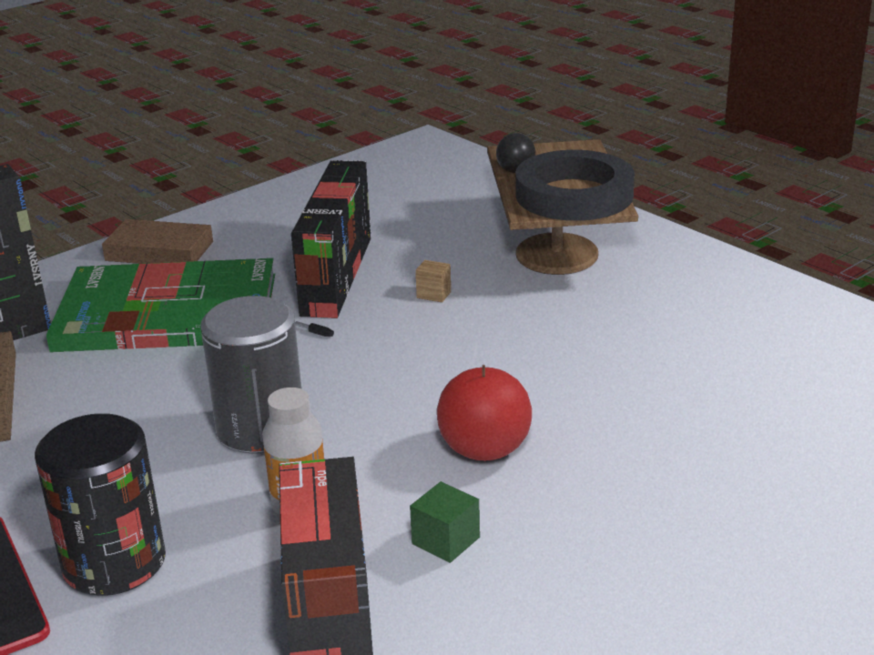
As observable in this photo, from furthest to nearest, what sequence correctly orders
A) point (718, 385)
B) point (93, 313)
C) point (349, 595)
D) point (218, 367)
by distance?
point (93, 313) → point (718, 385) → point (218, 367) → point (349, 595)

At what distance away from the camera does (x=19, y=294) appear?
3.951 feet

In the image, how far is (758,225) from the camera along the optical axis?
3.479m

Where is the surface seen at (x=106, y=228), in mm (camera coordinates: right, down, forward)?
(-920, -275, 3595)

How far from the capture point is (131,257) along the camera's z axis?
4.424ft

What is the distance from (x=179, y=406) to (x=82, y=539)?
0.249 meters

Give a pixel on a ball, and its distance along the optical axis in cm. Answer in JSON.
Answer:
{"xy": [514, 151], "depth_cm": 127.8}

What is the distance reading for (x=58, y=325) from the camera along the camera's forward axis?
120.6 cm

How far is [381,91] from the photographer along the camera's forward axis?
14.677 feet

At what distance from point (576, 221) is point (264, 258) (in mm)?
323

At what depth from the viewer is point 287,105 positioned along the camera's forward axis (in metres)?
4.389

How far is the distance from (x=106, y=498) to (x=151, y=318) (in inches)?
14.53

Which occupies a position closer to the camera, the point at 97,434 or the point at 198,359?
the point at 97,434

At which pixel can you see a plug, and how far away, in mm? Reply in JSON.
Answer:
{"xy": [317, 328], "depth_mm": 1207}

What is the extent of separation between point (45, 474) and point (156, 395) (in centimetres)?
27.3

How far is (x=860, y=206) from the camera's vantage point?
3.555 metres

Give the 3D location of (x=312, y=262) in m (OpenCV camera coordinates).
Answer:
(-0.116, -0.061, 1.209)

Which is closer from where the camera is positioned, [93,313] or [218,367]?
[218,367]

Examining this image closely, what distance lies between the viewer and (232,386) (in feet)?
3.332
